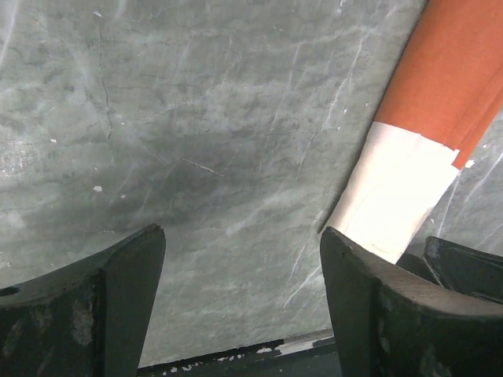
lateral offset of the orange cloth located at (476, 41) from the gripper fingers? No need to be exact. Spell it out. -> Right five inches
how far forward along the gripper's pointing direction is the orange cloth relative to the finger tips
No need to be exact. Spell it out. -> Three inches
